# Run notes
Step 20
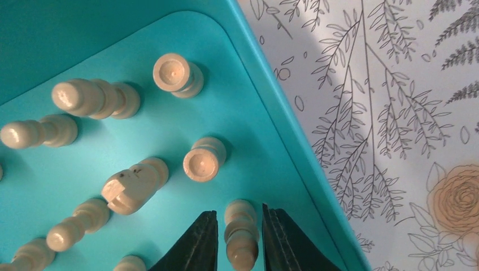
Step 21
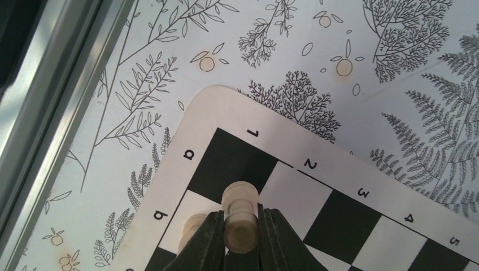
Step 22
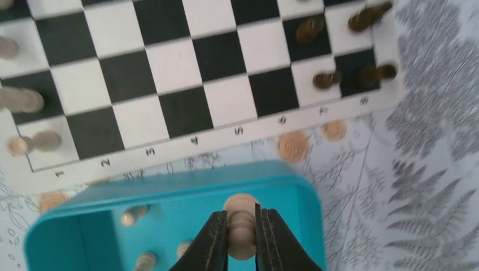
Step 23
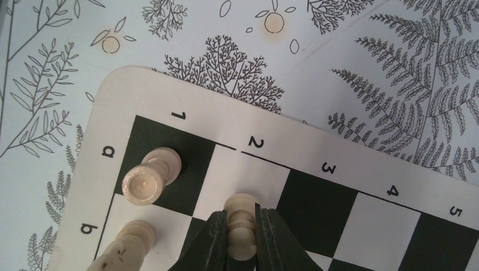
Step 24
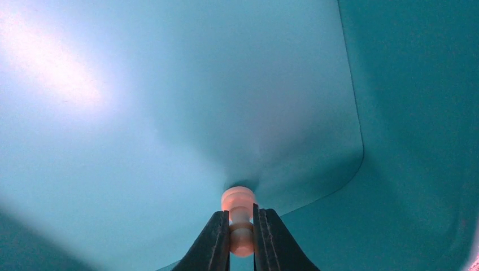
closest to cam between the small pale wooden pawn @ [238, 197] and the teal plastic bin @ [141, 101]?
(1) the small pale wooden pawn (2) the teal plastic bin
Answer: (2) the teal plastic bin
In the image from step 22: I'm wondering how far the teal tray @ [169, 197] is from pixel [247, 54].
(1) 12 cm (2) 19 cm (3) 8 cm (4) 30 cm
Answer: (1) 12 cm
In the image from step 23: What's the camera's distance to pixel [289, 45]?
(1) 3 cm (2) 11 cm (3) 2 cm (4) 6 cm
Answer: (2) 11 cm
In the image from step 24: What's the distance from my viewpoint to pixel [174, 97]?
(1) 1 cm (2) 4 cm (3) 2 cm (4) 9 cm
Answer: (4) 9 cm
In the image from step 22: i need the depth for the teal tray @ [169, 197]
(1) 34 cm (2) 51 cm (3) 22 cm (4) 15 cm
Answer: (4) 15 cm
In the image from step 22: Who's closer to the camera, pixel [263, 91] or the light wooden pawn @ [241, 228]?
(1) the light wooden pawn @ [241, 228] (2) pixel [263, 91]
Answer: (1) the light wooden pawn @ [241, 228]
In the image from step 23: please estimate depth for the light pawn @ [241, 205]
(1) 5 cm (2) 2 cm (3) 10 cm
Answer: (3) 10 cm
